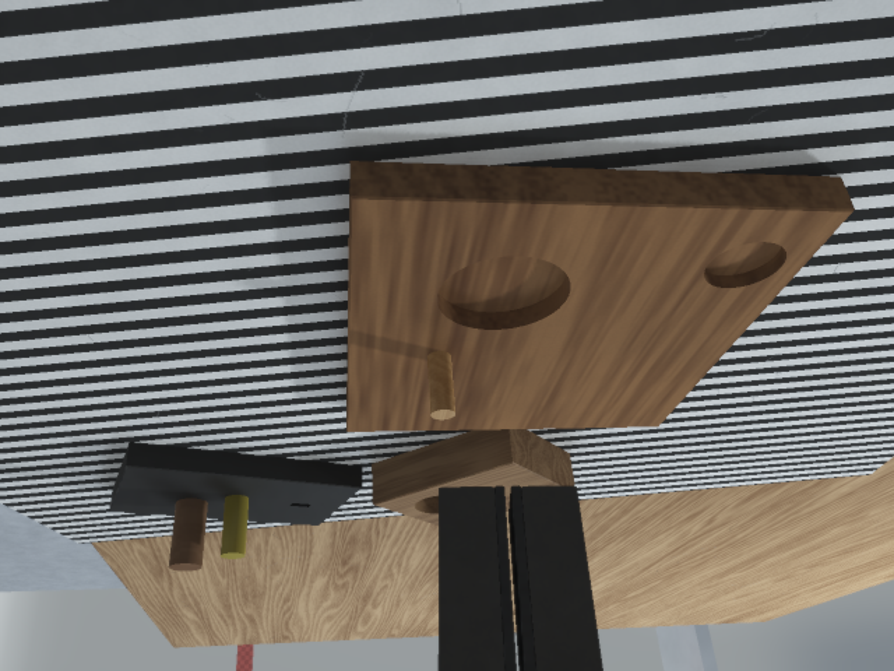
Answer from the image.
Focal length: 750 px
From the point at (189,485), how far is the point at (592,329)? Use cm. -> 19.2
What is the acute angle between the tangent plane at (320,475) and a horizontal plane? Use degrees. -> 89
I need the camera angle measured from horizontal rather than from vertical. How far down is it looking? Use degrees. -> 30
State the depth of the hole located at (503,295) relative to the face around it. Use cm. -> 0.6
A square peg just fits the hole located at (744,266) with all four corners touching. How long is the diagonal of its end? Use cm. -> 2.1
